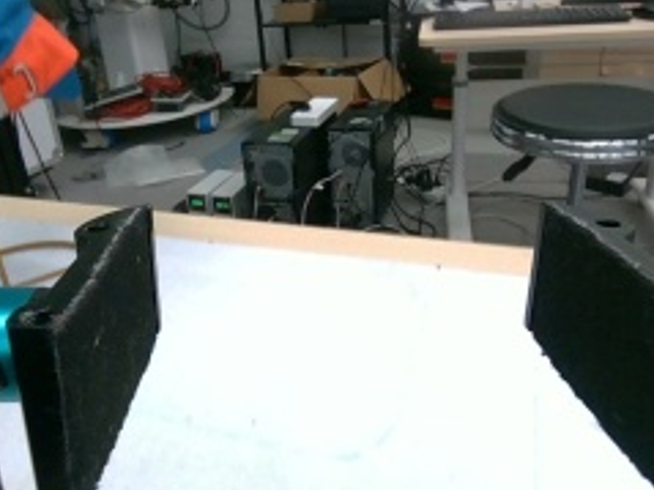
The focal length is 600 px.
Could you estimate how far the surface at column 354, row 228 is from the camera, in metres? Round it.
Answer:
1.9
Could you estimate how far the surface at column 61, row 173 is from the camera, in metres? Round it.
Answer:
2.6
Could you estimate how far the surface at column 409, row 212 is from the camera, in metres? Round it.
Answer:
2.1
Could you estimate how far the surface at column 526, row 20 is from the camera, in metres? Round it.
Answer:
1.4
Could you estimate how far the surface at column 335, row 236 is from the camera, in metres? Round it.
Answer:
0.5
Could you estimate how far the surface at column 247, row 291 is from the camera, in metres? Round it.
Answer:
0.5
